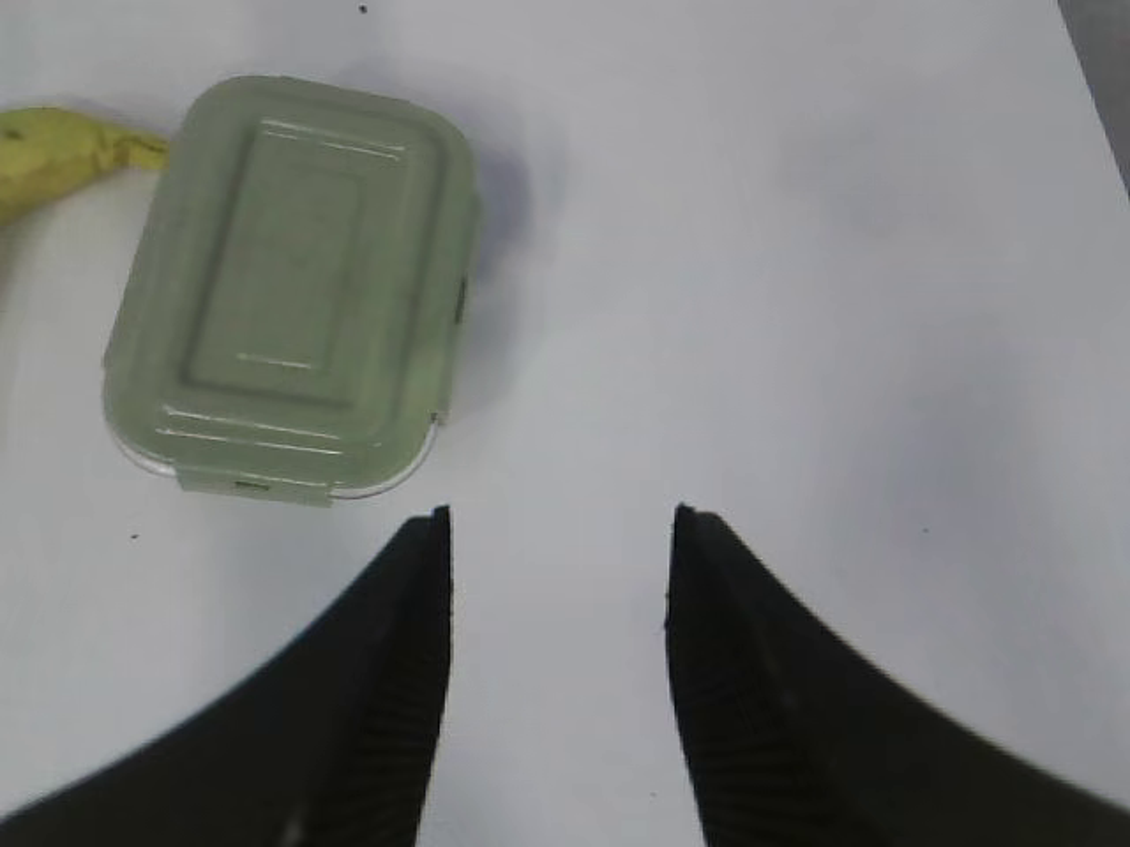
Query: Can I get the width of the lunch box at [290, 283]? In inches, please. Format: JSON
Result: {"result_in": 4.1}
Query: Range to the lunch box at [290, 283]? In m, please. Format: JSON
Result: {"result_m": 0.278}
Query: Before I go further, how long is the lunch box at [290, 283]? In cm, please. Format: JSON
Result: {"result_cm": 14.5}
